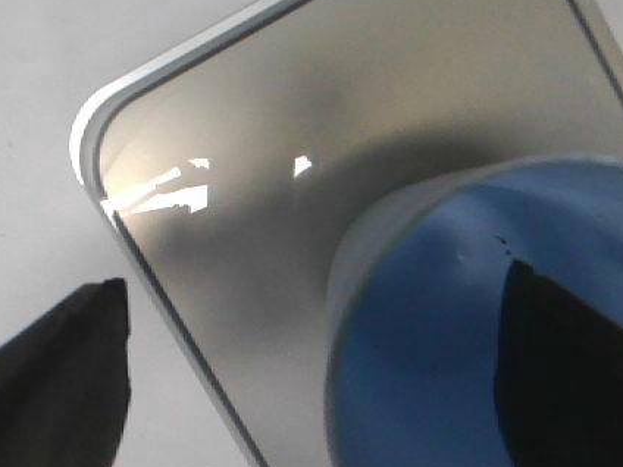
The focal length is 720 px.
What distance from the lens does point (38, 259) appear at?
8.54 inches

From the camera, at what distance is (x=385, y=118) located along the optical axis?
0.606 ft

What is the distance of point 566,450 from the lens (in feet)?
0.315

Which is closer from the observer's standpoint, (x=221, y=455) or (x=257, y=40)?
(x=257, y=40)

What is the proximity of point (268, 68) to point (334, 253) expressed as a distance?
0.051 m

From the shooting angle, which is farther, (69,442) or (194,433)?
(194,433)

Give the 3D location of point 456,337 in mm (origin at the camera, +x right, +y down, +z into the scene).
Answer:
(40, 28, 202)

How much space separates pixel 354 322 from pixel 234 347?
33 millimetres

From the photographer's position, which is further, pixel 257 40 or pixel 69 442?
pixel 257 40

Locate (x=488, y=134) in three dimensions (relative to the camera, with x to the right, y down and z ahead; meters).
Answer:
(0.046, -0.026, 0.187)

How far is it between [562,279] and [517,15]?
0.225ft

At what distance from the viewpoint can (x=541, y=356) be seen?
0.103 metres

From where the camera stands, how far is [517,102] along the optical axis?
0.613ft

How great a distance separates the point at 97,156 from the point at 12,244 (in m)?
0.053

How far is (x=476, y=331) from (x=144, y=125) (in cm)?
10.5

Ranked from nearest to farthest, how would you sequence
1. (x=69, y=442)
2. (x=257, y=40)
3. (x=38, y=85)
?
(x=69, y=442) → (x=257, y=40) → (x=38, y=85)

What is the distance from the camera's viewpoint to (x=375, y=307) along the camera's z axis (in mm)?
200

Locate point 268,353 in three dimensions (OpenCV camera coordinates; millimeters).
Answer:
(-11, 31, 192)

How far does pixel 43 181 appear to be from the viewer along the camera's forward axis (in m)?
0.214

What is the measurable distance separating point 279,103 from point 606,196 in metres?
0.081

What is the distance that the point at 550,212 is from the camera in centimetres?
18.0

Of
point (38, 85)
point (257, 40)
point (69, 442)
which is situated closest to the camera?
point (69, 442)

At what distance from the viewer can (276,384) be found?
193mm
